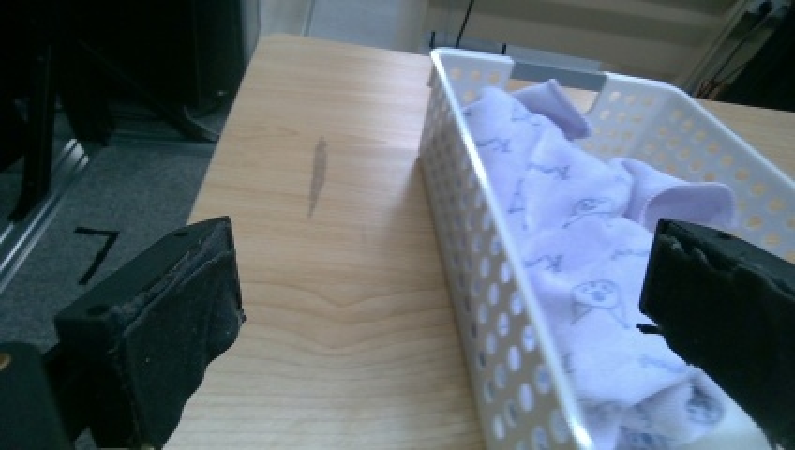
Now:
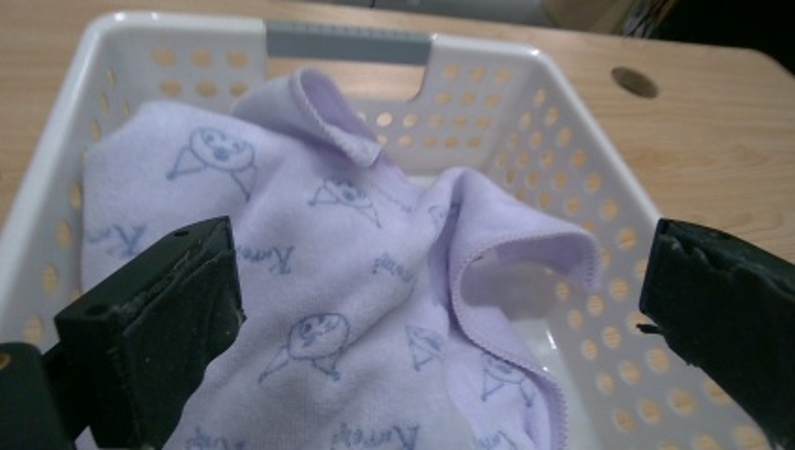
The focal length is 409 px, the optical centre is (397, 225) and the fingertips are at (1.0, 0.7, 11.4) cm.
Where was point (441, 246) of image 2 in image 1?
[630, 191]
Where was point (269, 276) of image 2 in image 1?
[555, 181]
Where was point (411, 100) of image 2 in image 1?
[586, 113]
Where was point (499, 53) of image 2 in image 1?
[649, 86]
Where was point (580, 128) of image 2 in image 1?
[713, 129]
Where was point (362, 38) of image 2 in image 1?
[567, 70]
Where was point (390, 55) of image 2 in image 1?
[581, 82]
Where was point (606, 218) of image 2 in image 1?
[739, 180]
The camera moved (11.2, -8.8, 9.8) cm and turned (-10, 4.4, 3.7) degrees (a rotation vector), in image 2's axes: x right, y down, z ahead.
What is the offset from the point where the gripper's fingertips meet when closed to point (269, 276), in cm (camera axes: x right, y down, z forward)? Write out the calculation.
Match in image 1: (555, 181)
Lens distortion: small
With the camera's turn undone = (555, 181) rotated by (10, -4.4, -3.7) degrees = (519, 99)
Disparity in x = 519 - 269 = 250 px
Pixels from centre = 519 - 397 = 122 px
Depth = (focal length · move right - pixels from centre · move ahead) / disparity = (409 · 11.2 - 122 · 9.8) / 250 = (4580.8 - 1195.6) / 250 = 3385.2 / 250 = 13.5 cm
Right of the camera = (x - centre x) · depth / focal length = (269 - 397) · 13.5 / 409 = -4.2 cm
Down from the camera = (y - centre y) · depth / focal length = (276 - 225) · 13.5 / 409 = 1.7 cm
From the fingertips = (right, down, depth) - fingertips = (-4.2, 1.7, 13.5) - (1.0, 0.7, 11.4) = (-5.2, 1.0, 2.1) cm
Between the fingers? no
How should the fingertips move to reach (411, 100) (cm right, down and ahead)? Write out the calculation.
Match in image 1: (586, 113)
Lens distortion: small
With the camera's turn undone = (586, 113) rotated by (10, -4.4, -3.7) degrees = (550, 25)
Disparity in x = 550 - 411 = 139 px
Pixels from centre = 550 - 397 = 153 px
Depth = (focal length · move right - pixels from centre · move ahead) / disparity = (409 · 11.2 - 153 · 9.8) / 139 = (4580.8 - 1499.4) / 139 = 3081.4 / 139 = 22.2 cm
Right of the camera = (x - centre x) · depth / focal length = (411 - 397) · 22.2 / 409 = 0.8 cm
Down from the camera = (y - centre y) · depth / focal length = (100 - 225) · 22.2 / 409 = -6.8 cm
From the fingertips = (right, down, depth) - fingertips = (0.8, -6.8, 22.2) - (1.0, 0.7, 11.4) = (-0.2, -7.5, 10.8) cm
Between the fingers? no
